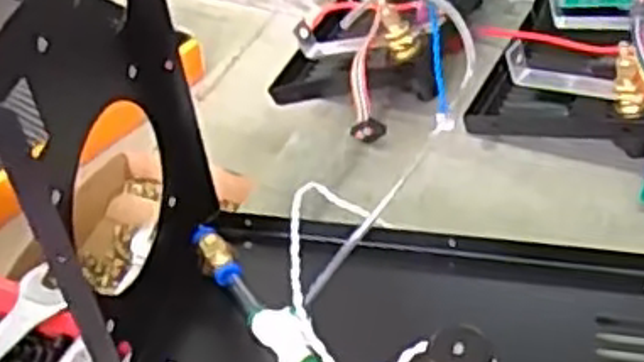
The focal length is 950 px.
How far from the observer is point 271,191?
22.75 inches

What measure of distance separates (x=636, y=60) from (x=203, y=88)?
1.198 feet

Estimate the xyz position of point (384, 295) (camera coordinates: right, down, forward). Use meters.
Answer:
(0.032, 0.058, 0.477)

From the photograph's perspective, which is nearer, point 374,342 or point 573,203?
point 374,342

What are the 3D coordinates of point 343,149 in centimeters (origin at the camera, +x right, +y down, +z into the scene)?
(1.4, -1.9, 59.6)

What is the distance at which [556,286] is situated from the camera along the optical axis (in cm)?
48.8

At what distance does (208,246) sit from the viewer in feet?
1.65

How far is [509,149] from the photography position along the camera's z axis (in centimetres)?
58.4

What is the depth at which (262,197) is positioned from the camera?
57.6 cm

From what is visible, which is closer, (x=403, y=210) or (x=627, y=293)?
(x=627, y=293)

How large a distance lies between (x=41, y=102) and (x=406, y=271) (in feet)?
0.66

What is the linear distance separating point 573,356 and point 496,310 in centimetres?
4.6

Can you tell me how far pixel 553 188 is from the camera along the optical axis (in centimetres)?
55.6

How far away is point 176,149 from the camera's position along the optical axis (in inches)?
19.14

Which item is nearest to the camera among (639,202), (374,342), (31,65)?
(31,65)

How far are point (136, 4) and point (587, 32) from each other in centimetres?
32.4

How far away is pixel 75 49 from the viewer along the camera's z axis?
15.65 inches

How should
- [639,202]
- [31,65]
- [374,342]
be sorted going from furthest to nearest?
[639,202] > [374,342] > [31,65]

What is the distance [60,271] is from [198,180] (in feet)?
0.42

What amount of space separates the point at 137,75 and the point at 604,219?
266mm

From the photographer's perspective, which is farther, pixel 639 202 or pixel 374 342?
pixel 639 202

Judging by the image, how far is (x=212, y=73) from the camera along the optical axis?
78.3cm

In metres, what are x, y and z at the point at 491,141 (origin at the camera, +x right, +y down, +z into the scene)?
(0.106, -0.025, 0.588)
